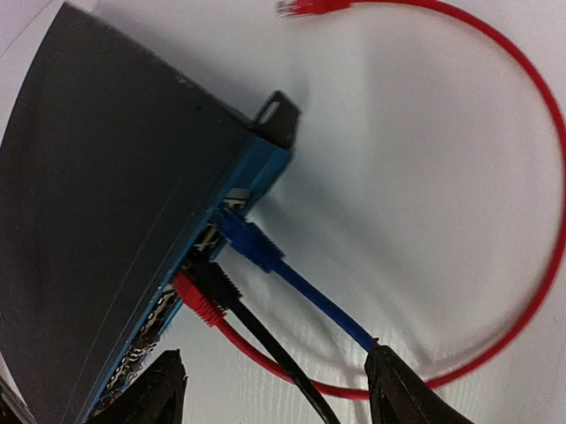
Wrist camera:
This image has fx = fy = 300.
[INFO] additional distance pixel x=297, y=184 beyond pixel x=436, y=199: 2.6 centimeters.
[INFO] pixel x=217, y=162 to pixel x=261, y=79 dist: 7.2 centimeters.
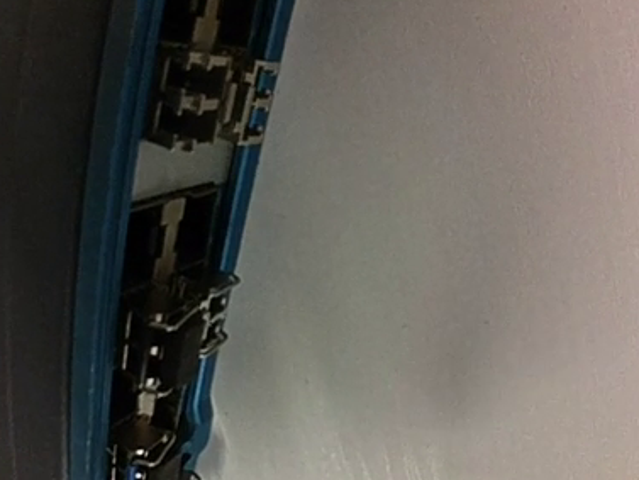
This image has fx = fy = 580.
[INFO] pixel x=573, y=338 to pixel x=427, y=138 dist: 4.2 centimeters.
